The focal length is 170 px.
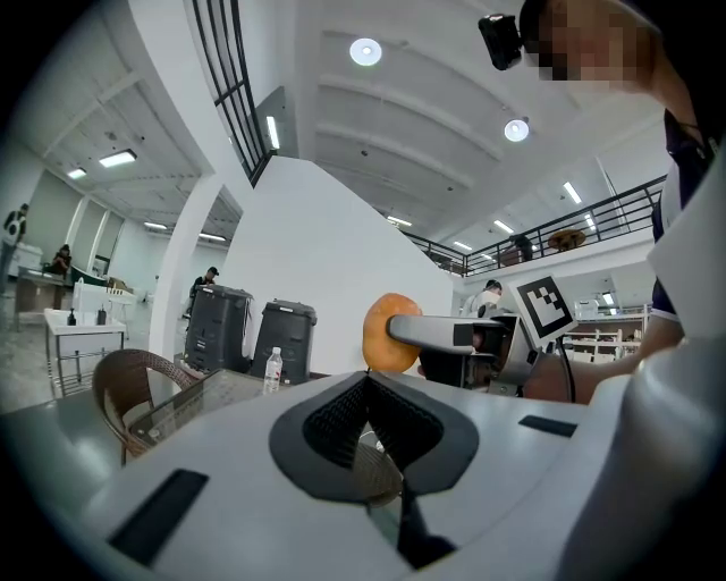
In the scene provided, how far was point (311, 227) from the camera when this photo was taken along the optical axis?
8.197 ft

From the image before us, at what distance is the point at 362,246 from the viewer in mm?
2643

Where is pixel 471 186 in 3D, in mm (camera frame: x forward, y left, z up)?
(4804, -3712, 3549)

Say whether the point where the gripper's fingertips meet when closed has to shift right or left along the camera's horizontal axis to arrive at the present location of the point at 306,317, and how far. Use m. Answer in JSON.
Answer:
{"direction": "left", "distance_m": 0.578}

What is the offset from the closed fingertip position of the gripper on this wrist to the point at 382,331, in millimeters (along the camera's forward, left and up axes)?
(66, -13, 9)

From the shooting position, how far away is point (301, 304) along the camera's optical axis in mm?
1851

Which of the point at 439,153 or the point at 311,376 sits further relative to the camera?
the point at 439,153

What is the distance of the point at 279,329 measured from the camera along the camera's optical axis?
157.4 centimetres

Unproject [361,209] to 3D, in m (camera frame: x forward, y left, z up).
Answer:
(2.713, 0.032, 1.346)

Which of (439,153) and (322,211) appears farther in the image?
(439,153)

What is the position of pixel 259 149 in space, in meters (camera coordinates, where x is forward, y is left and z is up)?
(2.168, 1.774, 2.402)

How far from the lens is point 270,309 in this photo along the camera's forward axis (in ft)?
5.196

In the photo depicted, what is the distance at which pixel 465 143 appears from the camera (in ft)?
11.301

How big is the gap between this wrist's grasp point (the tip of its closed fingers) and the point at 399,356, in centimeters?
6.9

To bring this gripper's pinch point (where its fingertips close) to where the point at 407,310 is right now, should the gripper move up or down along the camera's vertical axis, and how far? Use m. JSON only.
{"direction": "up", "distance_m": 0.030}

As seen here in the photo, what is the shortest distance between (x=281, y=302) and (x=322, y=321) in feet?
2.652

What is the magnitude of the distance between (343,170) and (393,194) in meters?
2.068

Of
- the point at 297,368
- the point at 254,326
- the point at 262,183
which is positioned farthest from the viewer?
the point at 262,183

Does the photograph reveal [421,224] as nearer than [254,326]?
No

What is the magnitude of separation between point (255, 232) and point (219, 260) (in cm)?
304.6

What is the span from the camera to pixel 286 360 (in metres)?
1.538

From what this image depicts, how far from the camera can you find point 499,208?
415.8cm

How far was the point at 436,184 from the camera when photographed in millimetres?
5139

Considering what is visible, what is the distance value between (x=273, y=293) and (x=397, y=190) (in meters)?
5.754

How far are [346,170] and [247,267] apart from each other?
498.9cm

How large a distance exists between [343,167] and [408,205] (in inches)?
117.82

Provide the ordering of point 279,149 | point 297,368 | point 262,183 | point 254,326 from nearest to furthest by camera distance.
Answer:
point 297,368, point 254,326, point 262,183, point 279,149
